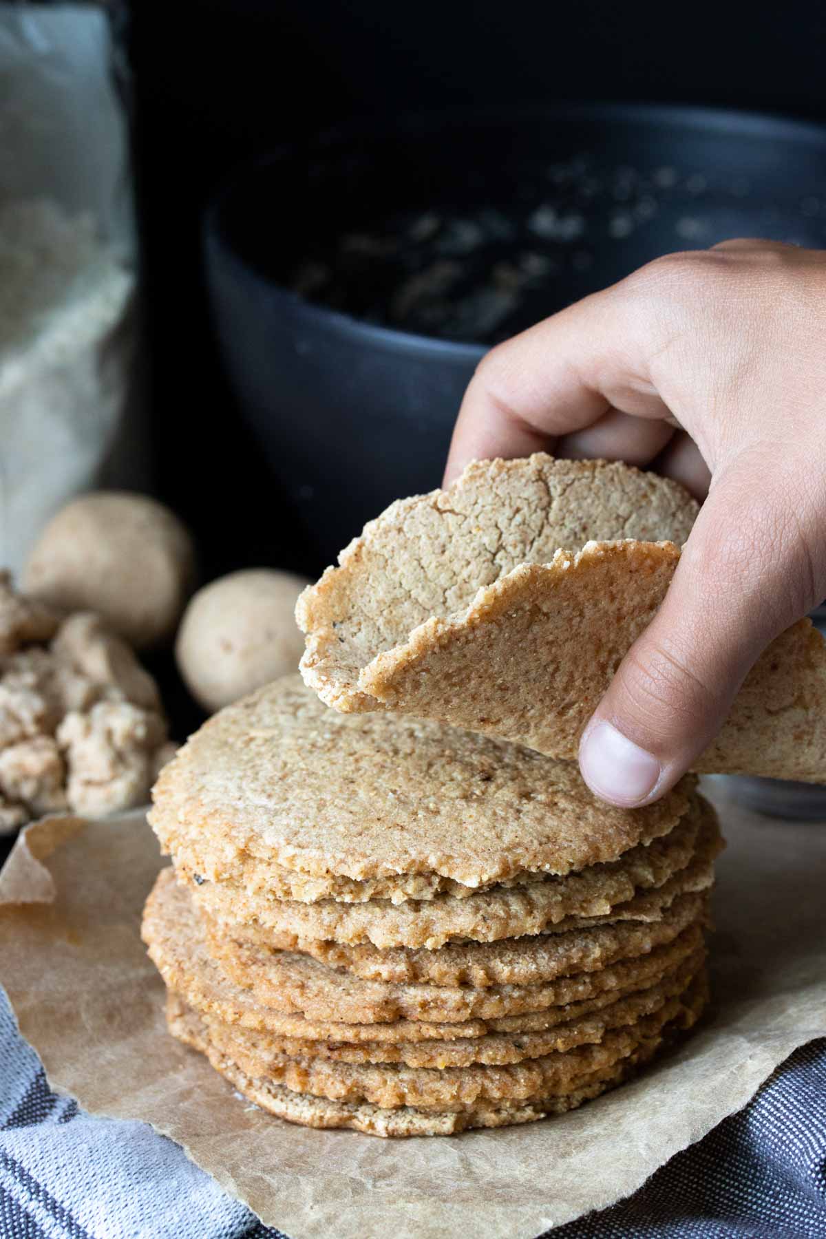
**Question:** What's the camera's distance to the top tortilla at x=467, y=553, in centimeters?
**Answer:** 44.8 cm

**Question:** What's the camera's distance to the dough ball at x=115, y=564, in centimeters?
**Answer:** 63.3 cm

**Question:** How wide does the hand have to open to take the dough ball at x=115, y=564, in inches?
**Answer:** 1.9 in

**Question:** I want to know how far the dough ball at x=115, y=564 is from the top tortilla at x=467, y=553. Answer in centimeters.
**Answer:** 21.1 cm

